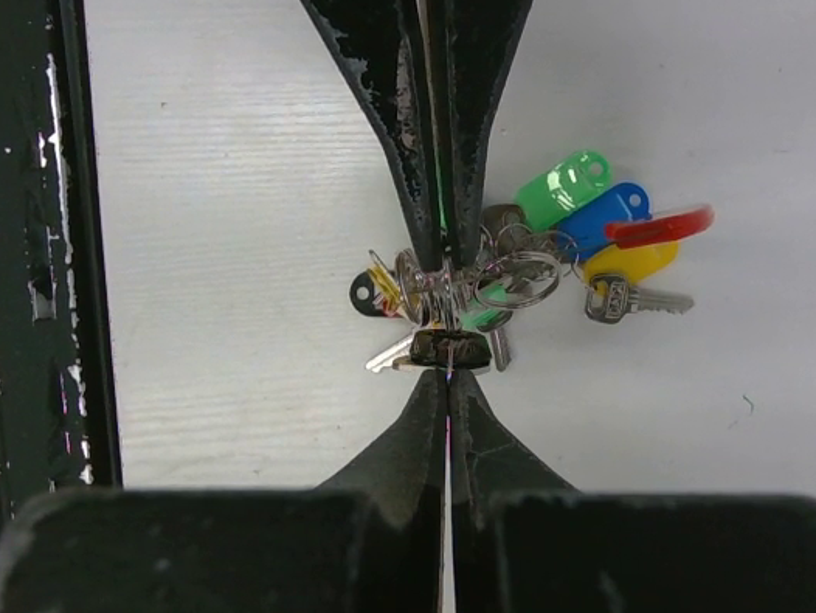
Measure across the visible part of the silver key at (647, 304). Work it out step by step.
True span: about 4.9 cm
Opposite edges: (587, 294), (686, 311)
Apparent span = sqrt((686 - 587)^2 + (311 - 294)^2) = 100 px
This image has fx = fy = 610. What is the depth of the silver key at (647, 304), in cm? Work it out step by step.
Depth = focal length * true span / apparent span = 610 * 4.9 / 100 = 29.9 cm
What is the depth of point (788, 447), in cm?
29.6
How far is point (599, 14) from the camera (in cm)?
28.1
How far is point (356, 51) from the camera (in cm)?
8.9
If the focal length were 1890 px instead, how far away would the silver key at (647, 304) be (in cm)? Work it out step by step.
Depth = focal length * true span / apparent span = 1890 * 4.9 / 100 = 92.6 cm
